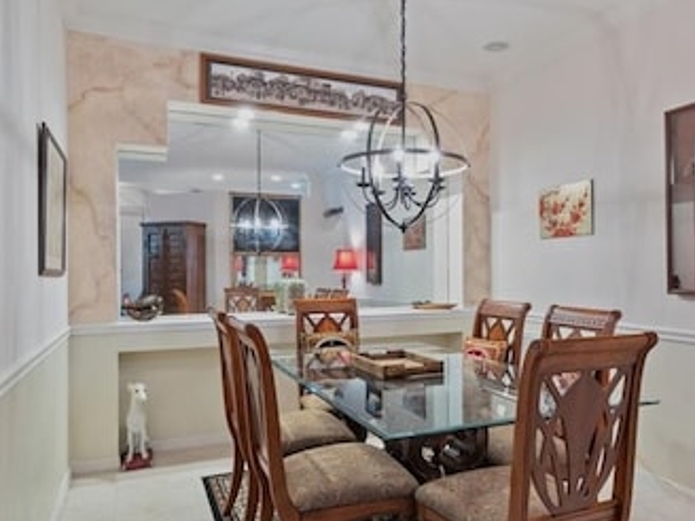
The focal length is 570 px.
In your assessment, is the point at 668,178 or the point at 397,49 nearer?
the point at 668,178

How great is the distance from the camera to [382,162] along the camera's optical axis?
3.11 meters

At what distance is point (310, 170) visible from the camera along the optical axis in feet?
27.0

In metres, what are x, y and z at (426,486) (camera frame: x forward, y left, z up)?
(1.99, -0.29, -0.81)

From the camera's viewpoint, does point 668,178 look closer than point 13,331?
No

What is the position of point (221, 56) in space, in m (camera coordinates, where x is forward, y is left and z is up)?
(4.02, 0.84, 1.38)

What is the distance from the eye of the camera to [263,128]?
15.8 feet

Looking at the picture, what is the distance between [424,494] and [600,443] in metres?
0.64

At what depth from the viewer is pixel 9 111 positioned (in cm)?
216

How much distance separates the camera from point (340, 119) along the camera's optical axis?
170 inches

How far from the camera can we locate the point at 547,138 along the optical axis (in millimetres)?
4070

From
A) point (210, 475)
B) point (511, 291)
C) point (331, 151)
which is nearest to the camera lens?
point (210, 475)

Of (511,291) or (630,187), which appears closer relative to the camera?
(630,187)

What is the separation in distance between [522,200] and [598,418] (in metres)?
2.92

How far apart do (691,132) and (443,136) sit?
1989 millimetres

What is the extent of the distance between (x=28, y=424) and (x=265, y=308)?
358 cm

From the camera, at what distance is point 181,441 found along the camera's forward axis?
4.13m

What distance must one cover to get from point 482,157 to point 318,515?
350cm

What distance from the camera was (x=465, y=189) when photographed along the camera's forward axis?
15.5 ft

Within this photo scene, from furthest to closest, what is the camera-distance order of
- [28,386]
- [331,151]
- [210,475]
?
[331,151] > [210,475] > [28,386]

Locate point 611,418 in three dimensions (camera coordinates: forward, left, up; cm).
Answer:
(167, -81, -48)

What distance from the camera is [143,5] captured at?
3.57 metres

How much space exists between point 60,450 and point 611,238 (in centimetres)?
347
